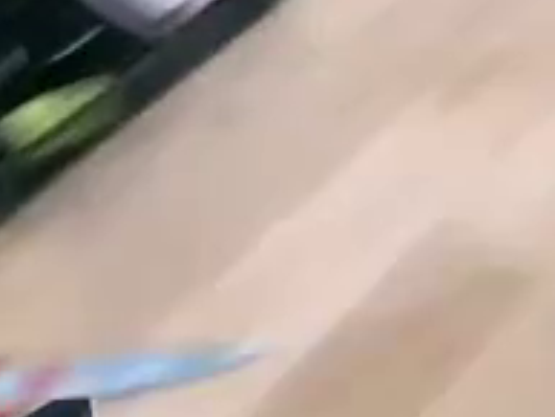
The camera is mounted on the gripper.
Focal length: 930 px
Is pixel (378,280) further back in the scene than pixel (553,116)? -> no
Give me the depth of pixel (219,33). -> 17.1 inches from the camera.
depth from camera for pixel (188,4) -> Maybe 16.4 inches.
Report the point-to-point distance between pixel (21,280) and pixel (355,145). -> I'd say 6.4 inches.
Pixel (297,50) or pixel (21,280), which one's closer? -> Pixel (21,280).
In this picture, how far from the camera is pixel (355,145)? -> That's 16.7 inches.
